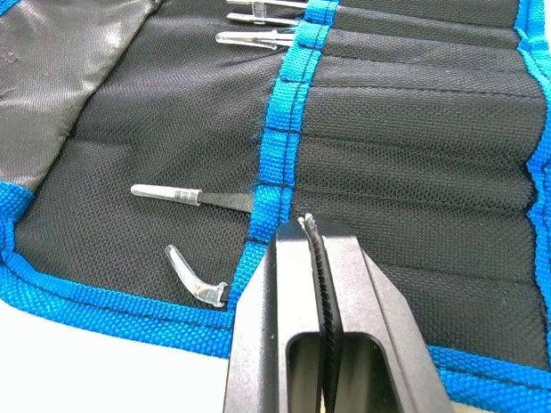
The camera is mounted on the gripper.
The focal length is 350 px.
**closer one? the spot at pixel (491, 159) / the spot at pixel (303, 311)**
the spot at pixel (303, 311)

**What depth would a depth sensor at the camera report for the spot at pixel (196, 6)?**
about 16.2 cm

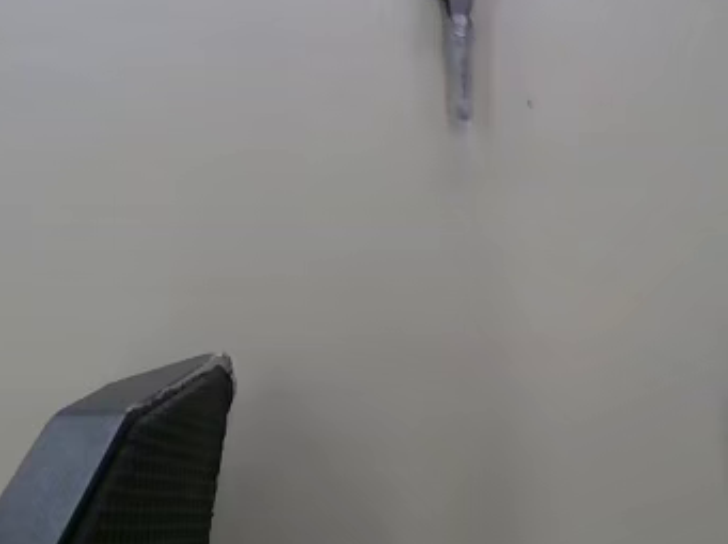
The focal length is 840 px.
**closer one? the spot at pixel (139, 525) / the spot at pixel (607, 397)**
the spot at pixel (139, 525)

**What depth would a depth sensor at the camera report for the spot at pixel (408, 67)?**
about 14.6 cm

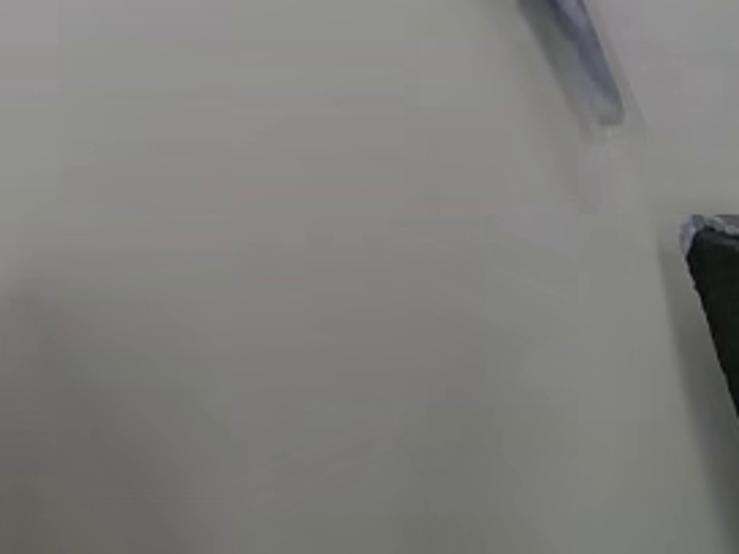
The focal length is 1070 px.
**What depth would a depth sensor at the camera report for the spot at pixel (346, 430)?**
about 9.7 cm

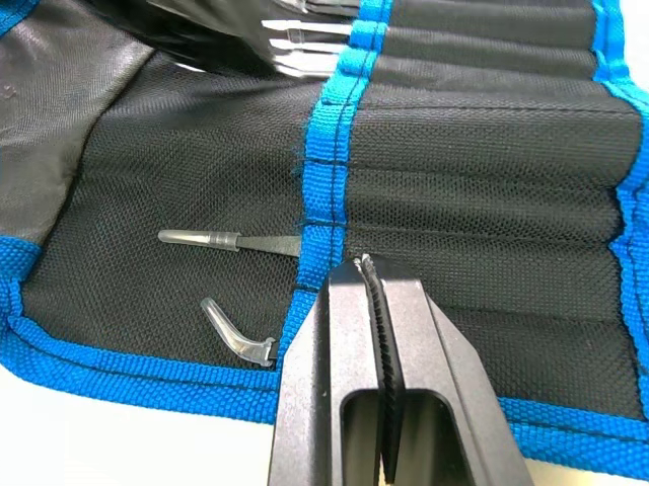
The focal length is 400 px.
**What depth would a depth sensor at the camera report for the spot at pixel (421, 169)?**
about 10.9 cm

